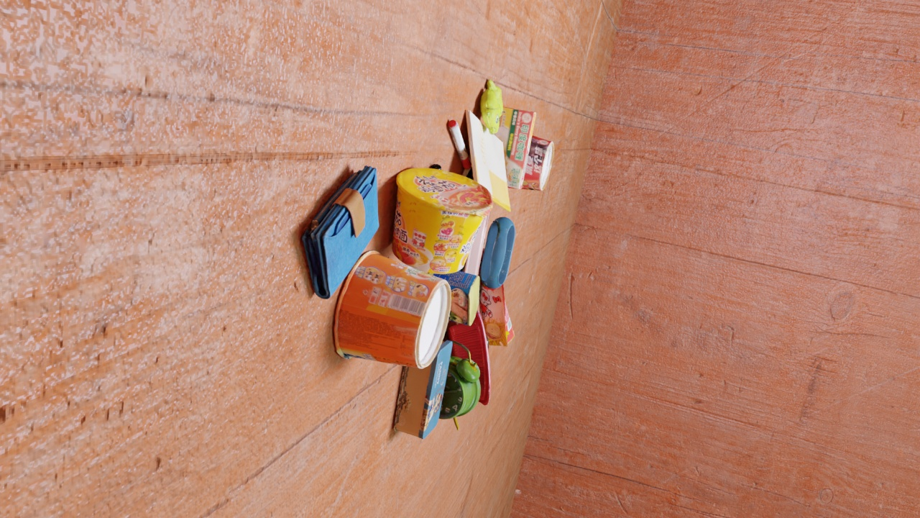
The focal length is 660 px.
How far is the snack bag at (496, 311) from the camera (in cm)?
142.2
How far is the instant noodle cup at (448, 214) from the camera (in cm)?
92.6
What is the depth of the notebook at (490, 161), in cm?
121.4
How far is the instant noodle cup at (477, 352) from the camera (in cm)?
133.5
